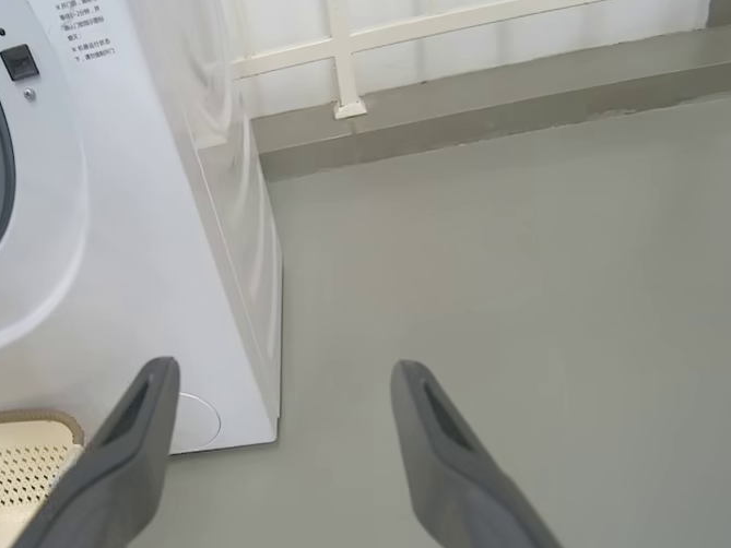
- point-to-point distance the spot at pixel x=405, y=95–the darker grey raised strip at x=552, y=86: 28.3 cm
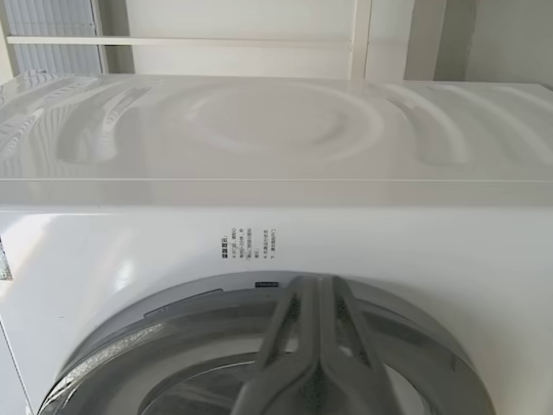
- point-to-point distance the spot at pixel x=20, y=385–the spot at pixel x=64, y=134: 24.0 cm
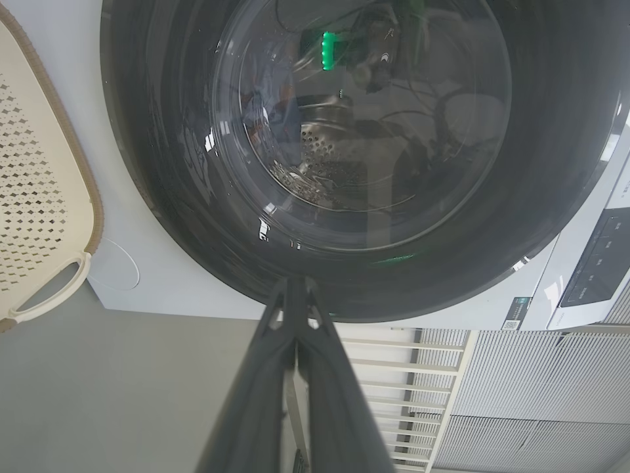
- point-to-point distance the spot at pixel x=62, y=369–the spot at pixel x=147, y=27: 51.1 cm
